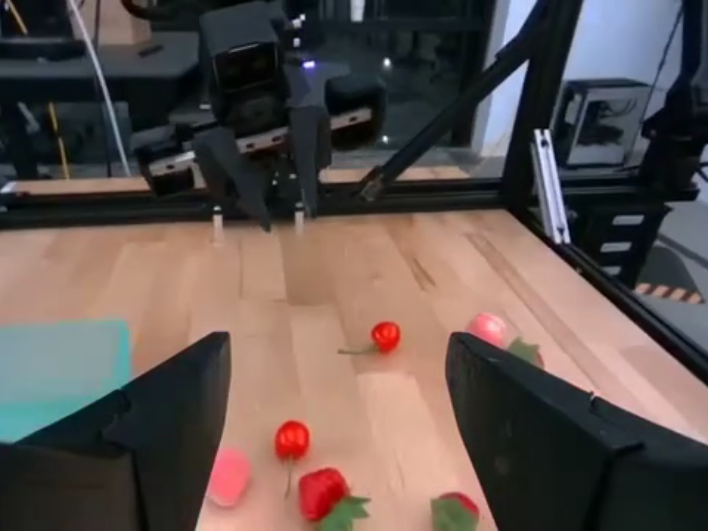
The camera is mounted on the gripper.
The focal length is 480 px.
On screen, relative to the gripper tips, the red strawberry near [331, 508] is lower.
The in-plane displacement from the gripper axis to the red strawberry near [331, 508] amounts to 0.9 cm to the right and 16.6 cm down.
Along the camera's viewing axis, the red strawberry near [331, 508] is 27.3 cm out.
